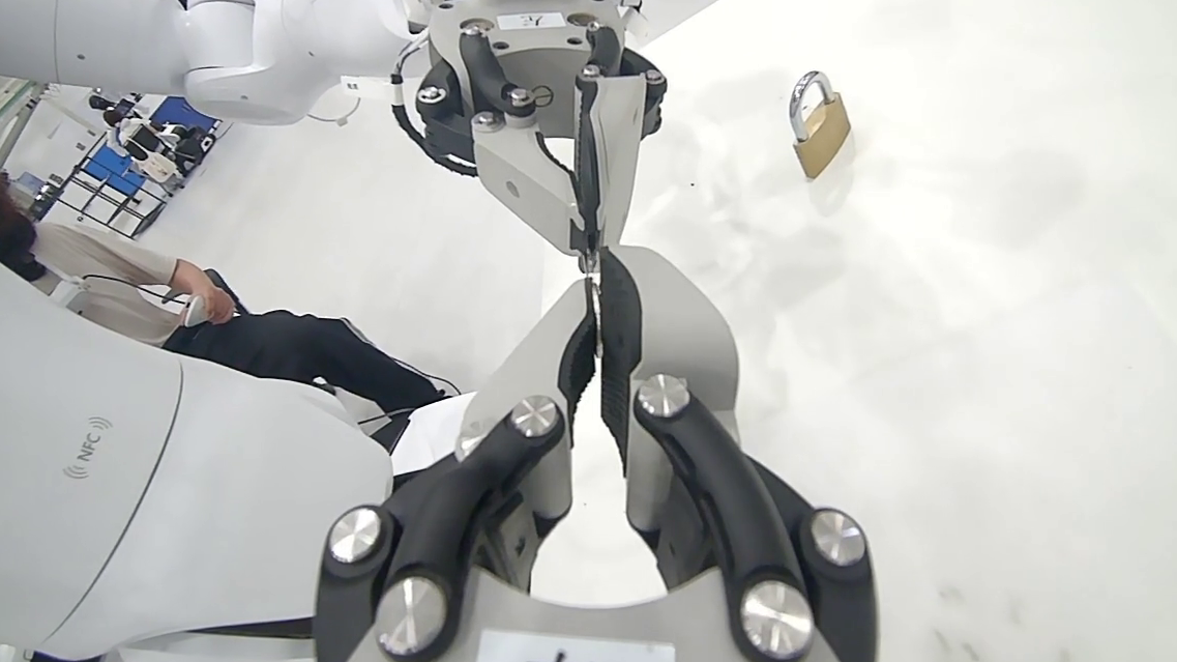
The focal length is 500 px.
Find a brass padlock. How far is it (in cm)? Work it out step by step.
Pixel: (820, 127)
Opposite edges: (791, 128), (848, 120)
Apparent size = sqrt((848 - 791)^2 + (128 - 120)^2) = 58 px
True size: about 3.5 cm
Depth = focal length * true size / apparent size = 500 * 3.5 / 58 = 30.2 cm
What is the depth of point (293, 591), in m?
0.36
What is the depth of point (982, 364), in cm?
22.6
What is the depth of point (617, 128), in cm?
15.0
